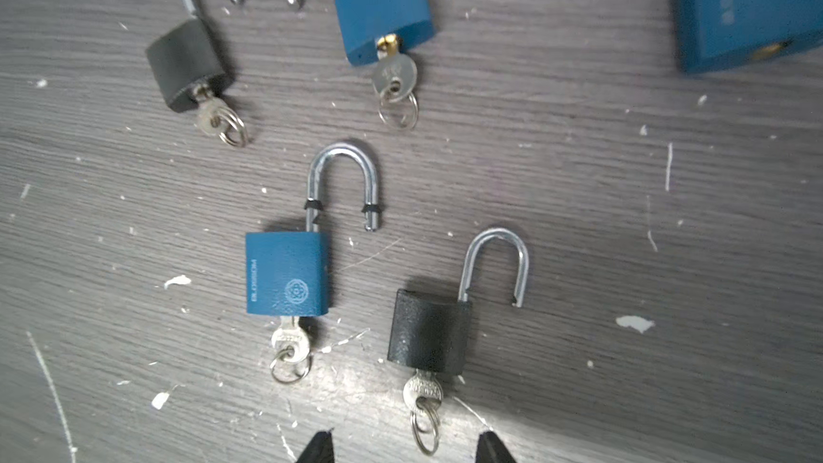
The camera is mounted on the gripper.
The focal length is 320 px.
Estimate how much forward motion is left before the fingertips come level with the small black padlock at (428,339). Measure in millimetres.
Approx. 41 millimetres
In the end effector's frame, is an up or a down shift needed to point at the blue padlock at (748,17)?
Up
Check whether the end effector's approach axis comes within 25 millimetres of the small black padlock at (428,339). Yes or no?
Yes
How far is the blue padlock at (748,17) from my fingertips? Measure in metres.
Approx. 0.166 metres
